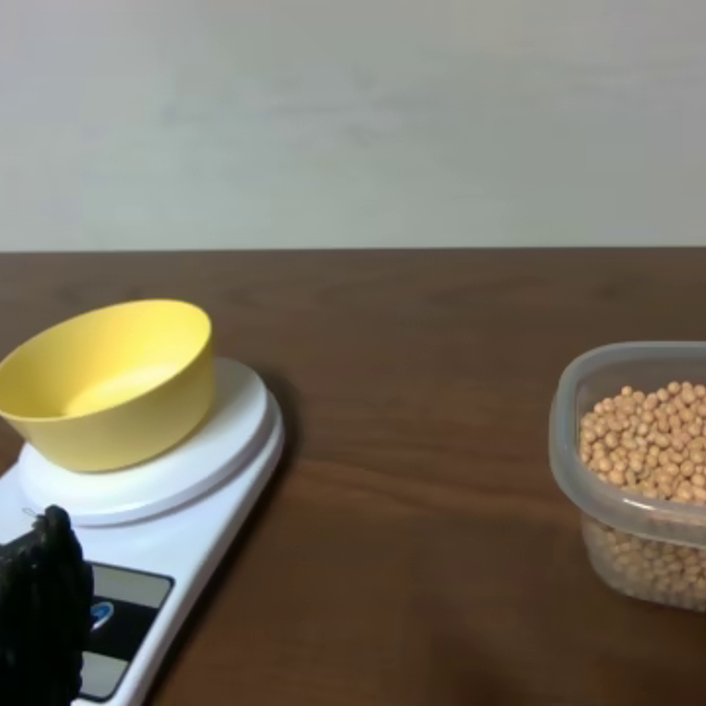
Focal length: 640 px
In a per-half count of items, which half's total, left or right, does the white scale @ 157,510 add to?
left
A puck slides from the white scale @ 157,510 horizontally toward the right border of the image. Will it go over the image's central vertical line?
yes
